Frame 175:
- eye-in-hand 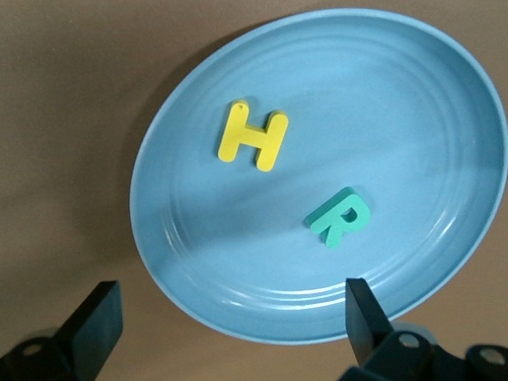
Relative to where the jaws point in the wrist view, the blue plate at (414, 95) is 8 cm up.
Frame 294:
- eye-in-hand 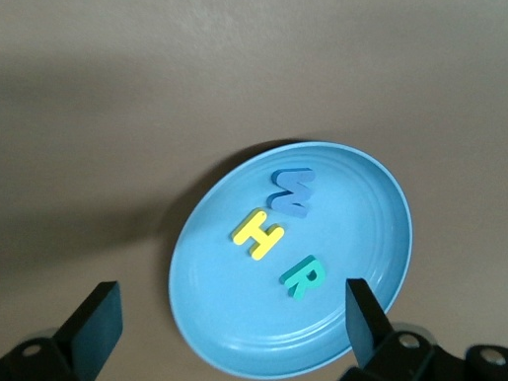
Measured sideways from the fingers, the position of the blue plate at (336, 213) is 8 cm right.
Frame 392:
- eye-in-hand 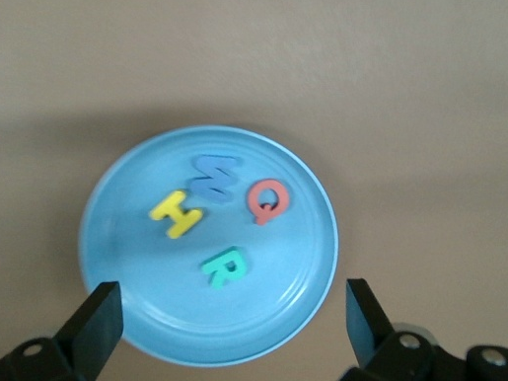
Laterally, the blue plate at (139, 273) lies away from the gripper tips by 9 cm left.
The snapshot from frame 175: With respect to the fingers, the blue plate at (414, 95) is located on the right.
